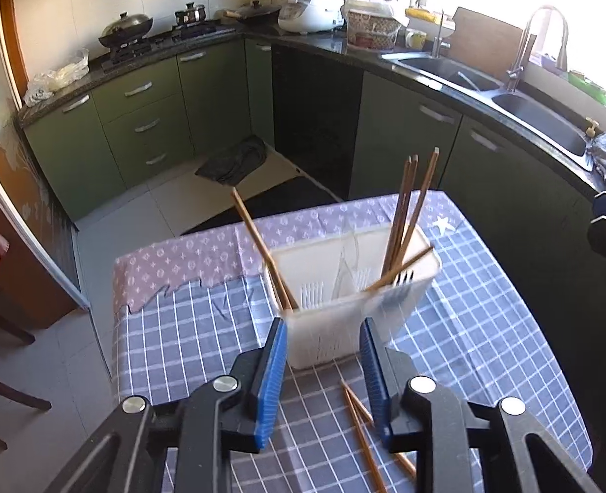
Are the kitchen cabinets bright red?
No, the kitchen cabinets are dark green.
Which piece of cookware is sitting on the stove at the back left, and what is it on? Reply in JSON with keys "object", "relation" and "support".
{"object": "lidded pan", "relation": "on", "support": "stove"}
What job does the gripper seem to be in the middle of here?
sorting chopsticks into a holder
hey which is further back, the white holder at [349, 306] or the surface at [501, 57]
The surface at [501, 57]
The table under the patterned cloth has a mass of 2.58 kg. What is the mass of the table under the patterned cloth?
The table has a mass of 2.58 kg.
